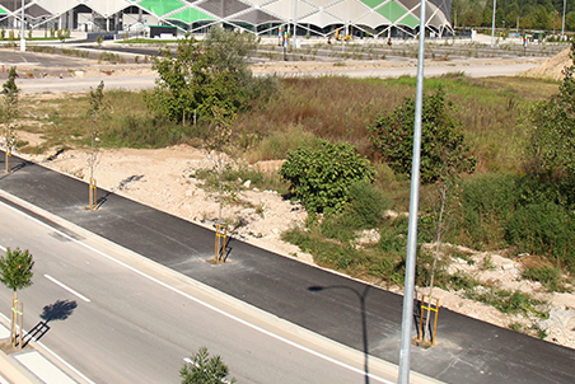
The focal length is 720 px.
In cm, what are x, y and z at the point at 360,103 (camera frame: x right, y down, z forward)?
(353, -440, 3553)

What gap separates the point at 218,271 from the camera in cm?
1629

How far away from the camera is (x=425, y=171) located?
2319 centimetres

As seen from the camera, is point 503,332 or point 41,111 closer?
point 503,332

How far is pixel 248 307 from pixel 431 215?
22.5ft

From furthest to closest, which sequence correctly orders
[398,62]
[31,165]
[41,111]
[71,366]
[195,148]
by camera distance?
[398,62], [41,111], [195,148], [31,165], [71,366]

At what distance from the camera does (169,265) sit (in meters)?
16.5

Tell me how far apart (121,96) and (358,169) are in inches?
880

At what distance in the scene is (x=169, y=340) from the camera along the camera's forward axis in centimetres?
1278

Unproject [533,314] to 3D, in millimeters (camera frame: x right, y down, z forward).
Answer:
(4757, 2327, 15123)

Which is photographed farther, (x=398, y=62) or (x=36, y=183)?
(x=398, y=62)

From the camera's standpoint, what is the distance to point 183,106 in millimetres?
31051

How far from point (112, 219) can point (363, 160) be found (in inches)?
294

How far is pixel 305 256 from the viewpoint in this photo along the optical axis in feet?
58.7

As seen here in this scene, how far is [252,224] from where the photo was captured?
20173mm

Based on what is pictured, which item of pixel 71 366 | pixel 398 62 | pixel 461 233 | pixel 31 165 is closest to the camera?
pixel 71 366

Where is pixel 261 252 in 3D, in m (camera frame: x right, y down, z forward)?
(-0.68, 1.44, 17.91)

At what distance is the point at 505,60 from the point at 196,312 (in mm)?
72444

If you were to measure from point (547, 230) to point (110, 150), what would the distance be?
673 inches

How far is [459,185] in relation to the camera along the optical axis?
22014 millimetres

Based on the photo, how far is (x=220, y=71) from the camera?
30.9 metres

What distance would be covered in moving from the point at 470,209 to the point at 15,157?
1667 centimetres

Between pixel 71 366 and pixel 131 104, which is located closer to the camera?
pixel 71 366
